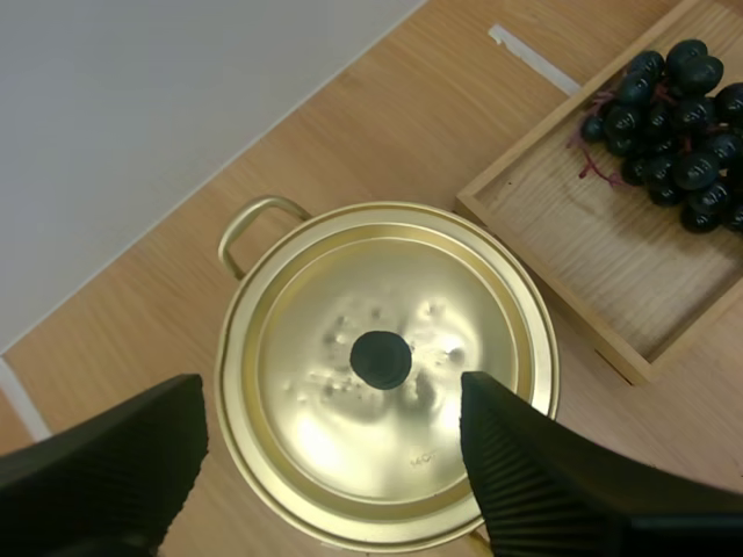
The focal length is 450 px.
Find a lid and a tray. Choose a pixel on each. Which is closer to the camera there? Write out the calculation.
Lid: at (463, 302), depth ~ 23.1 cm
Tray: at (579, 245), depth ~ 29.4 cm
Comparison: 23.1 < 29.4
Answer: lid
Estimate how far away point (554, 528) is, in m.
0.065
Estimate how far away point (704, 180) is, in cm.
24.6
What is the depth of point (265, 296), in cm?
24.2
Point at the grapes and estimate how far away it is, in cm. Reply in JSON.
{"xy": [672, 105], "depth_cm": 26.2}
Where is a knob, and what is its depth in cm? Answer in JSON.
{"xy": [381, 359], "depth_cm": 20.0}
